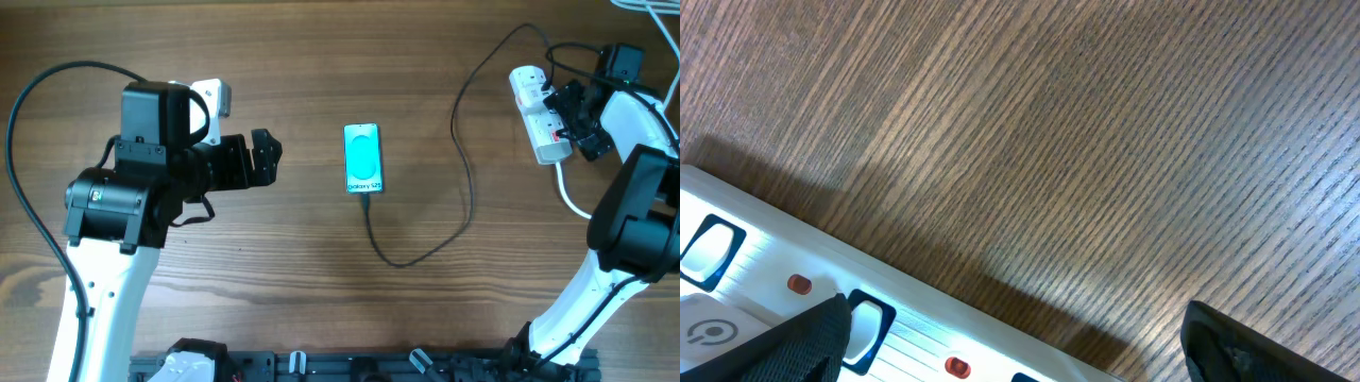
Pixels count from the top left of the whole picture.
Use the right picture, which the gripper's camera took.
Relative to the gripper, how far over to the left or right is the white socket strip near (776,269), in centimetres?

With respect to the gripper tips, the lateral displacement of the white socket strip near (776,269) is 7.4 centimetres left.

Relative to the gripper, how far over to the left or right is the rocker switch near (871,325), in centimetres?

With respect to the gripper tips, the lateral displacement of the rocker switch near (871,325) is 4.3 centimetres left.

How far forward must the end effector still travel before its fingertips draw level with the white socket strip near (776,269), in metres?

The forward distance from the fingertips along the approach axis to the white socket strip near (776,269) is 0.014 metres.

